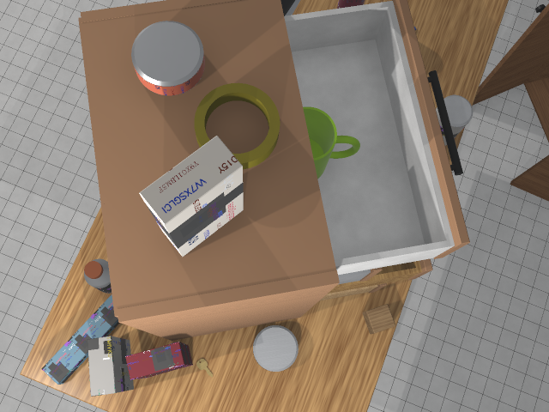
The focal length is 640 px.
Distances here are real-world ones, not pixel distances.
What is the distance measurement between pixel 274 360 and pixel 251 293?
19.85 inches

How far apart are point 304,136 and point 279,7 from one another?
175mm

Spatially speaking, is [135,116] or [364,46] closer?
[135,116]

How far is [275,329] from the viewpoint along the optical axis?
1.20 meters

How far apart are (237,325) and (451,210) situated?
504 mm

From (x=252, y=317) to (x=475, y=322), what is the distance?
1368 mm

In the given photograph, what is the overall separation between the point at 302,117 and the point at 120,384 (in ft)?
1.92

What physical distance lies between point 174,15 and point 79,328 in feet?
2.22

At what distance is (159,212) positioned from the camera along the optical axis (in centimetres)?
56.4

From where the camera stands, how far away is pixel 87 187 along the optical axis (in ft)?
7.22

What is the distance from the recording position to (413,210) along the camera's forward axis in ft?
2.90

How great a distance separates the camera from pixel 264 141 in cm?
73.9

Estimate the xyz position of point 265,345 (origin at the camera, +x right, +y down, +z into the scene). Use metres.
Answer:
(-0.017, 0.260, 1.191)

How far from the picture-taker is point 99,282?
113.1cm

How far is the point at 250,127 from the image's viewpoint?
767mm

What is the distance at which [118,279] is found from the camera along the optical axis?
0.72m

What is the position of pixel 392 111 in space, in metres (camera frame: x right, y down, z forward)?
(0.169, -0.136, 0.917)

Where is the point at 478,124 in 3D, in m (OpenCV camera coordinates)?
(0.740, -0.295, 2.324)

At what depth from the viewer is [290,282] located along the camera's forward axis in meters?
0.72

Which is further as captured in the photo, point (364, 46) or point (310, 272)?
point (364, 46)
